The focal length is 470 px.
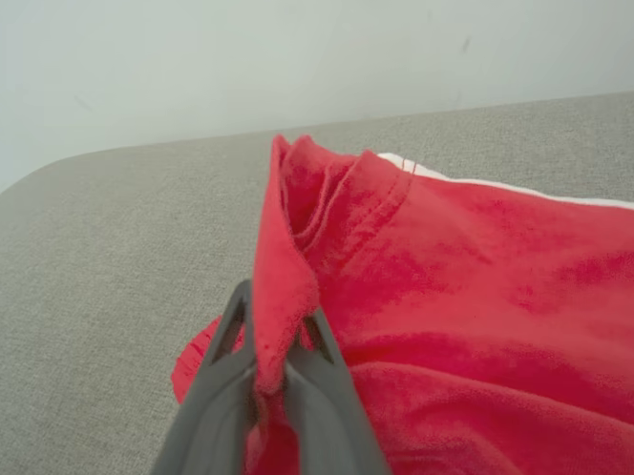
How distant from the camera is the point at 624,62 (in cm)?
47.2

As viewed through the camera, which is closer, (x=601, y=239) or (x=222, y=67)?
(x=601, y=239)

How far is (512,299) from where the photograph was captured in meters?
0.162

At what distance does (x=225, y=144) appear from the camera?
0.480 m

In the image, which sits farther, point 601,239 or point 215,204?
point 215,204

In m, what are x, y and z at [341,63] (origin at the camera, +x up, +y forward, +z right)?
(0.202, 0.568, 0.027)

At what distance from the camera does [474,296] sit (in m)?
0.162

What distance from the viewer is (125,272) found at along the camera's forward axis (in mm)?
322

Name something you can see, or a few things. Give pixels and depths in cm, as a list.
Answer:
- garment (517,302): 16.1 cm

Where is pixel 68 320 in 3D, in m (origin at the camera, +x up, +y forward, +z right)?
(-0.055, 0.299, -0.167)

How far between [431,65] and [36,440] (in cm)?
50.4

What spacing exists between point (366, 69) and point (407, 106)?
6.4 cm

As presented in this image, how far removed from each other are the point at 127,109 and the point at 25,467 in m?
0.616

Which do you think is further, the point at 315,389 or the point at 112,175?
the point at 112,175

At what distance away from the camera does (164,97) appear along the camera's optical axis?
689mm

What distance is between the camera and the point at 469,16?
49.6 cm

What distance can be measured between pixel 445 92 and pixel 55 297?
0.449 metres

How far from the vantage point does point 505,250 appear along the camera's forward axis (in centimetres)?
17.5
